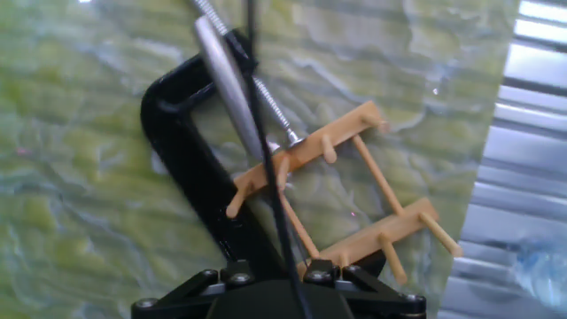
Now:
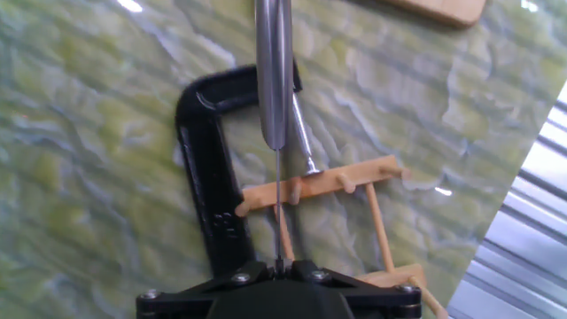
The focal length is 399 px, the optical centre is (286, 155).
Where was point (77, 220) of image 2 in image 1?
[82, 250]
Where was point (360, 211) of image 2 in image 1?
[351, 166]
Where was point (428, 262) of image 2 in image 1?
[432, 196]
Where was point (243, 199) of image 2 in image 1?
[236, 189]
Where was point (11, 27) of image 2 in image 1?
out of view
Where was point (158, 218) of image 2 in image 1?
[158, 229]
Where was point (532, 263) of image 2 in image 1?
[536, 168]
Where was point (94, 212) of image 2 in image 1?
[97, 240]
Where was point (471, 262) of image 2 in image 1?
[475, 185]
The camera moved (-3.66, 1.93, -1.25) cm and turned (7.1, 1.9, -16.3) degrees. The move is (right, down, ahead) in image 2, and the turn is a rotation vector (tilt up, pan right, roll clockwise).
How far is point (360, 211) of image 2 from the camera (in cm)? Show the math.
Match in image 1: (351, 166)
Lens distortion: small
Without the rotation = (351, 166) rotated by (-7.1, -1.9, 16.3) degrees = (326, 231)
Parallax in x = 326 - 360 = -34 px
Pixels from centre = 326 - 286 = 40 px
Depth = (focal length * move right - pixels from centre * move ahead) / parallax = (399 * (-3.66) - 40 * (-1.25)) / (-34) = (-1460.34 - (-50)) / (-34) = -1410.34 / (-34) = 41.5 cm
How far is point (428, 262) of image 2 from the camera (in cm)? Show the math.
Match in image 1: (432, 196)
Lens distortion: small
Without the rotation = (432, 196) rotated by (-7.1, -1.9, 16.3) degrees = (396, 284)
Parallax in x = 396 - 428 = -32 px
Pixels from centre = 396 - 286 = 110 px
Depth = (focal length * move right - pixels from centre * move ahead) / parallax = (399 * (-3.66) - 110 * (-1.25)) / (-32) = (-1460.34 - (-137.5)) / (-32) = -1322.84 / (-32) = 41.3 cm
